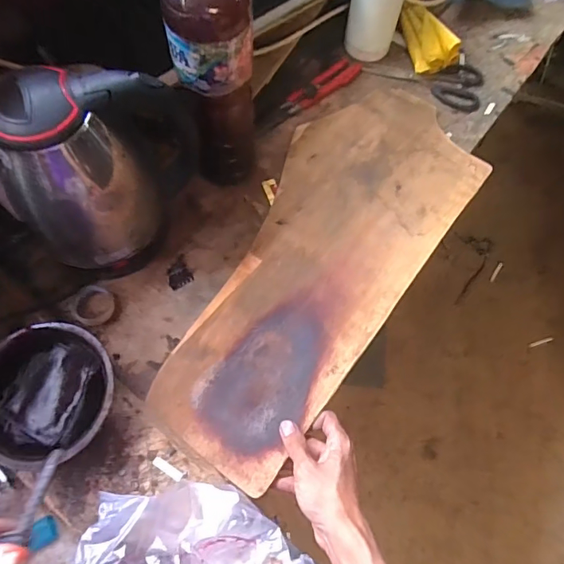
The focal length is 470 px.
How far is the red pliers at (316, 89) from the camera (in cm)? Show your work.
Opposite edges: (287, 112), (359, 62)
Actual size across the line of sight ≈ 13.2 cm
Apparent size = sqrt((359 - 287)^2 + (112 - 62)^2) = 88 px
Depth = focal length * actual size / apparent size = 470 * 13.2 / 88 = 70.5 cm
